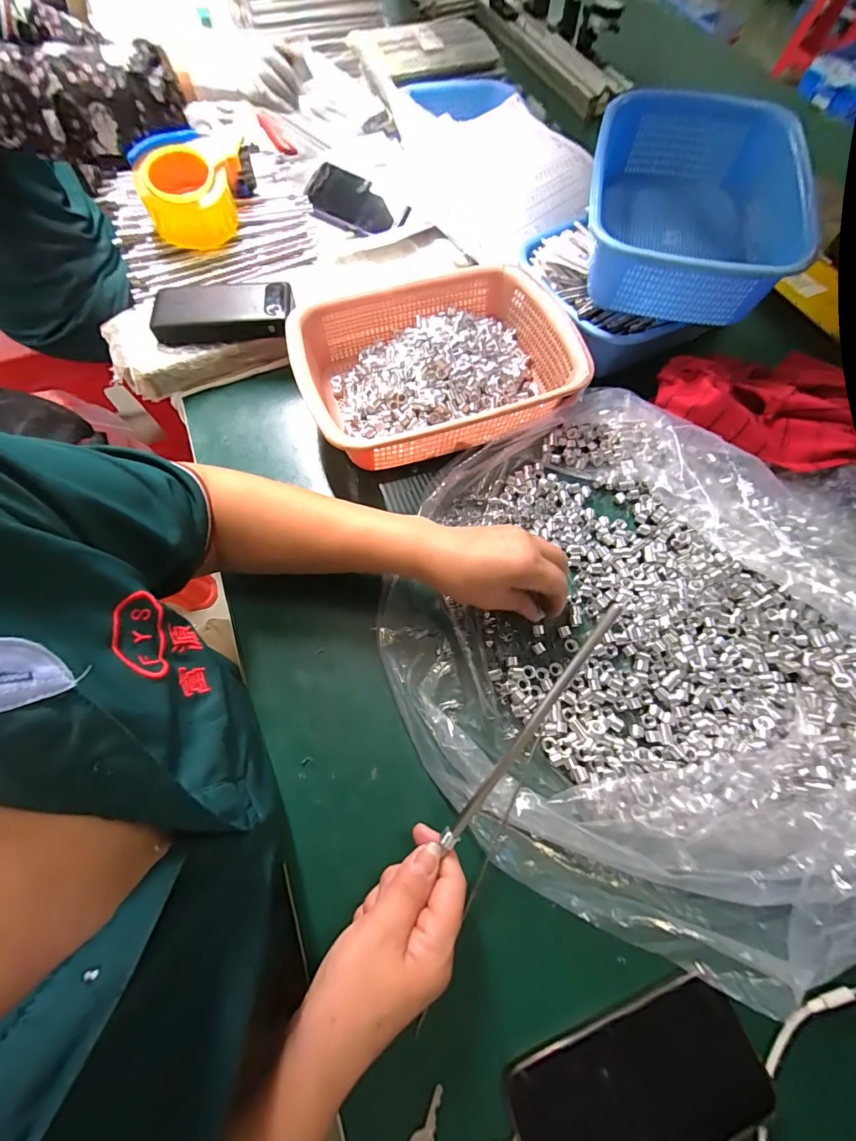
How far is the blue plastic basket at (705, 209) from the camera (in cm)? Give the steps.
Opposite edges: (703, 93), (703, 326)
Real span ≈ 25.5 cm
Span in pixels = 326 − 93 = 233 px
Focal length ≈ 420 px
Distance from the camera = focal length × real span / span in pixels = 420 × 25.5 / 233 = 46.0 cm
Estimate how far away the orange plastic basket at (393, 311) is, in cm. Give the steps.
Opposite edges: (302, 398), (578, 330)
Real span ≈ 31.7 cm
Span in pixels = √((578 − 302)² + (398 − 330)²) = 284 px
Distance from the camera = focal length × real span / span in pixels = 420 × 31.7 / 284 = 46.9 cm
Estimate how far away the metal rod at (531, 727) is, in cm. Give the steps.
Opposite edges: (620, 604), (444, 847)
Real span ≈ 20.7 cm
Span in pixels = √((620 − 444)² + (847 − 604)²) = 300 px
Distance from the camera = focal length × real span / span in pixels = 420 × 20.7 / 300 = 29.0 cm
